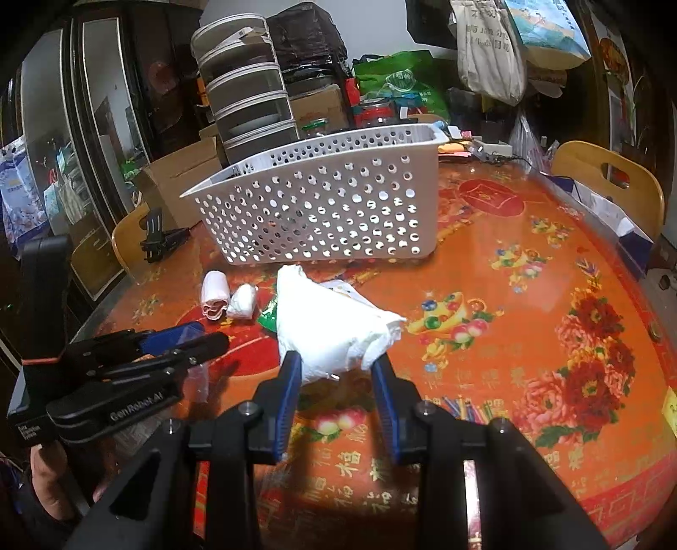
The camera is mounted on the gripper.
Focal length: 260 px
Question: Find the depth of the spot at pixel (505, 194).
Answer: Approx. 35 cm

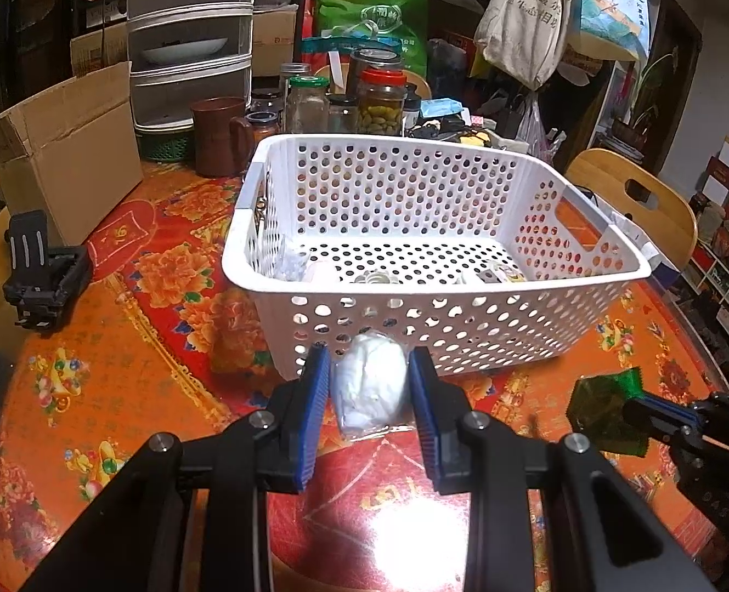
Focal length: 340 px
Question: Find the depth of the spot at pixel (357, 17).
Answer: Approx. 78 cm

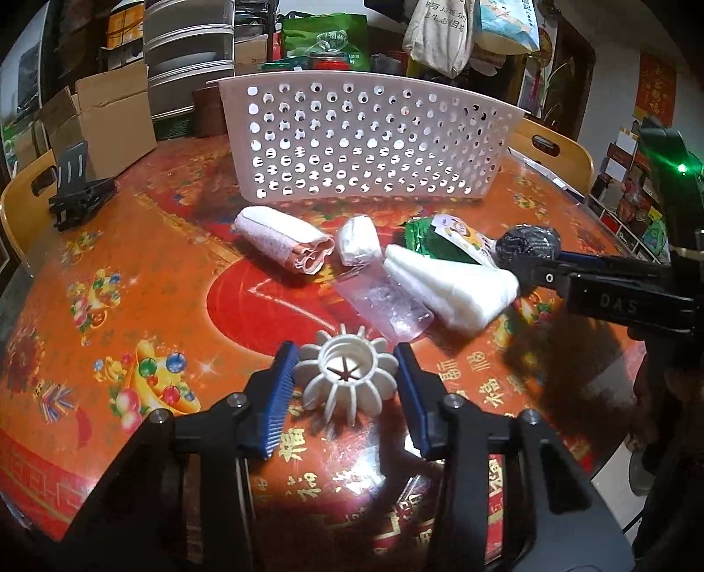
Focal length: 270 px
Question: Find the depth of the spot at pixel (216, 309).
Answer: Approx. 15 cm

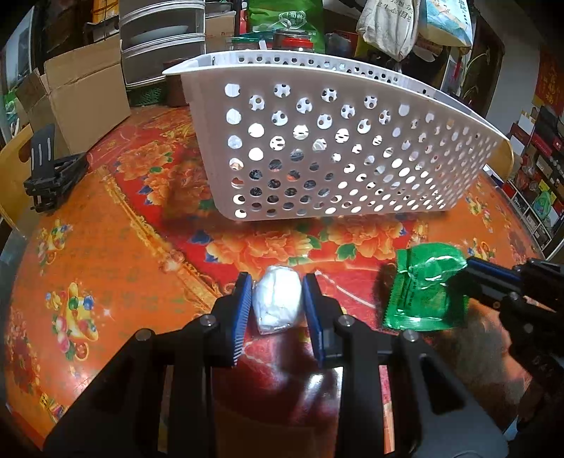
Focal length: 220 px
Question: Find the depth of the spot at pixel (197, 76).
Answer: Approx. 8 cm

